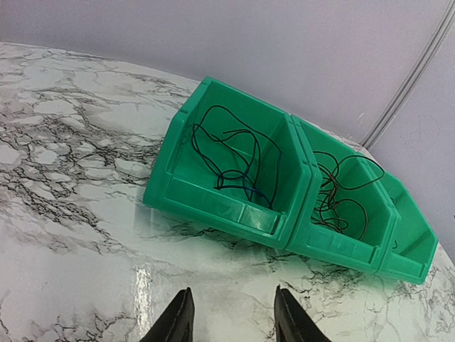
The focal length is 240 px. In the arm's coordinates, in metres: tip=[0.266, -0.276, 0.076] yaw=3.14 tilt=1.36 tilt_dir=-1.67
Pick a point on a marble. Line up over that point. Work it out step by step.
Marble: pixel (94, 261)
Going straight down, the gripper lands at: (188, 334)
Error right in the picture ≈ -0.073 m
Error up in the picture ≈ 0.034 m
Picture right, in the arm's axes = (cos(yaw), sin(yaw)) = (cos(3.14), sin(3.14)) = (-1.000, 0.002)
Picture up, in the arm's axes = (-sin(yaw), cos(yaw)) = (-0.002, -1.000)
Move = error right × picture right + error up × picture up = -0.073 × (-1.000, 0.002) + 0.034 × (-0.002, -1.000) = (0.073, -0.034) m
Goal = tip + move = (0.266, -0.276) + (0.073, -0.034) = (0.339, -0.310) m
Length of the move = √(0.073² + (-0.034)²) = 0.081 m
Lined up before the move (within 0.02 m)? 0.081 ≥ 0.02, so no
